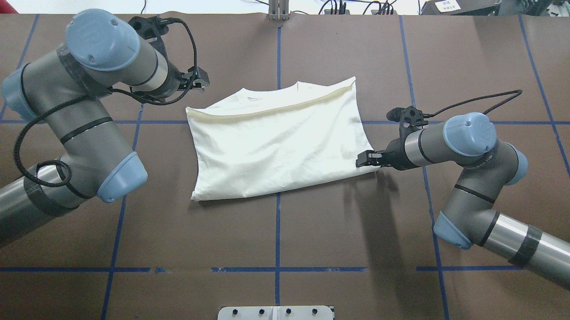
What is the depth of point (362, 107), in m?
0.921
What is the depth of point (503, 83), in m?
0.951
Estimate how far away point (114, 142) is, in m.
0.449
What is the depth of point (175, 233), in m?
0.788
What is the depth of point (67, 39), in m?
0.388
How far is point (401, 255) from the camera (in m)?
0.770
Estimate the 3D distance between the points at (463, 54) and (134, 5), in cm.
119.1
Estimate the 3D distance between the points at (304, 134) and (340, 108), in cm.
12.8
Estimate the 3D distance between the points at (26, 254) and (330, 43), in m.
1.013
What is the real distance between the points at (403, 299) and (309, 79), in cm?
64.6
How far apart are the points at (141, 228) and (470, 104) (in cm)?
99.0
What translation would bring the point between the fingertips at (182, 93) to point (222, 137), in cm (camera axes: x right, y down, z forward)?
6.1, 9.0, 14.8
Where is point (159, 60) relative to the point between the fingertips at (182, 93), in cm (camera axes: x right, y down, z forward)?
3.3, -0.9, -20.8
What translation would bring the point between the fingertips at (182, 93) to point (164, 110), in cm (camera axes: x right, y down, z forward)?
-11.8, 0.6, 19.4
